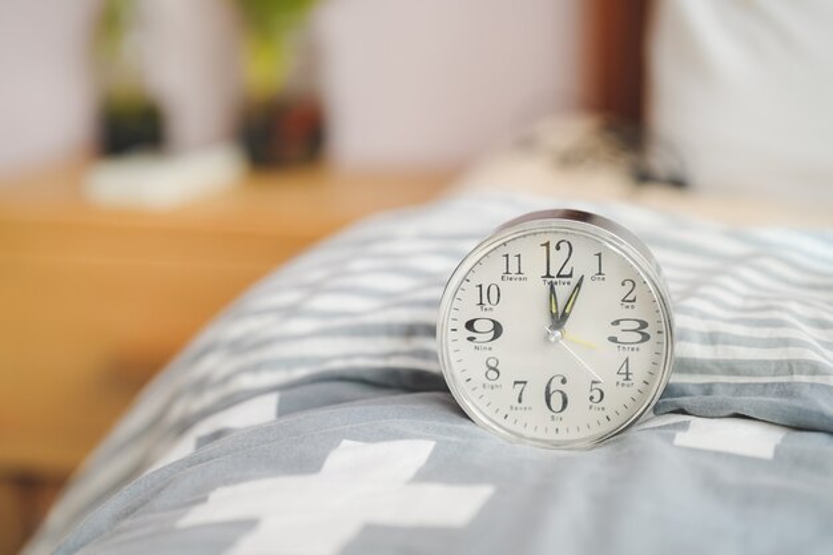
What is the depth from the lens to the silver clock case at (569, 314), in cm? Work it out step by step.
Edges: (554, 210), (554, 447)
Physical span across the line of sight ≈ 14.3 cm
Span in the image = 447 - 210 = 237 px
Focal length ≈ 1060 px
Distance = focal length · physical span / span in the image = 1060 · 14.3 / 237 = 64.0 cm
